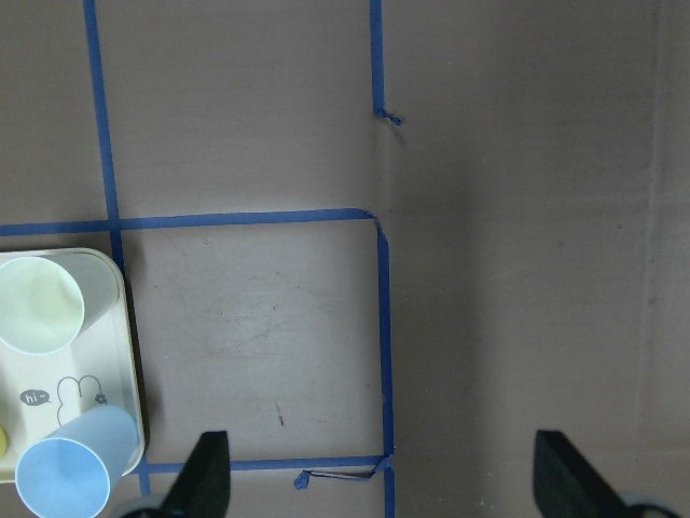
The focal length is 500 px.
**Question:** how much do i slide the jaws over and up or down so they're lined up on the cup at (68,475)
**Answer:** Left: 263 mm / down: 164 mm

**Question:** In this picture, how far from the camera is the cup at (68,475)?
**Answer:** 444 mm

